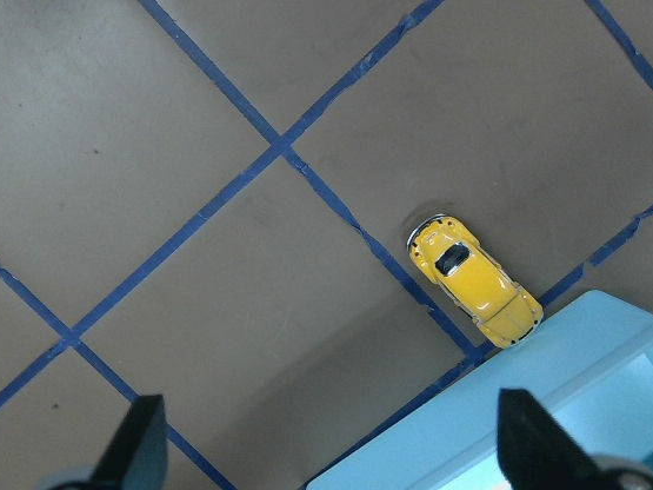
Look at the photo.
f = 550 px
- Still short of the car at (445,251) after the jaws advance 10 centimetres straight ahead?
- yep
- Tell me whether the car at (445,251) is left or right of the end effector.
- right
